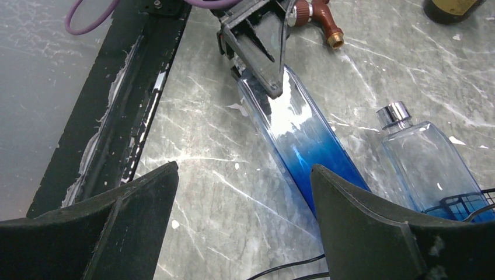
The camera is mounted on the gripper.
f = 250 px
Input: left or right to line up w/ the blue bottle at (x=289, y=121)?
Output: Right.
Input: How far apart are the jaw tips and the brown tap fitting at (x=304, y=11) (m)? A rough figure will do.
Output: 0.33 m.
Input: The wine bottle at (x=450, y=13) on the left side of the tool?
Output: No.
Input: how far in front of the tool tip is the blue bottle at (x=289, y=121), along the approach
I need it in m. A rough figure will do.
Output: 0.10 m.
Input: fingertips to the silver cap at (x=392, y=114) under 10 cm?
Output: No.
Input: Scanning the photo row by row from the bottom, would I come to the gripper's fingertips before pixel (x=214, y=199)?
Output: No.
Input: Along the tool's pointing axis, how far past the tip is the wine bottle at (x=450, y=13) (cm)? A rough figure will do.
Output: 31 cm.
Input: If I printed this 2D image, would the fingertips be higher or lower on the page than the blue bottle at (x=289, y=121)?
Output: Lower.
